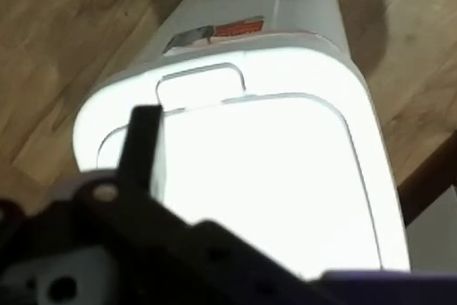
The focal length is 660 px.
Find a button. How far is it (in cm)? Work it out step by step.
Location: (200, 86)
Edge pixels: (156, 97), (242, 77)
Span in pixels = √((242 - 156)² + (97 - 77)²) = 88 px
Physical span ≈ 8.7 cm
Distance = focal length · physical span / span in pixels = 660 · 8.7 / 88 = 65.2 cm
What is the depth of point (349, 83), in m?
0.611
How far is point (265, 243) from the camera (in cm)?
68.6
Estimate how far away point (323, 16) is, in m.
0.798
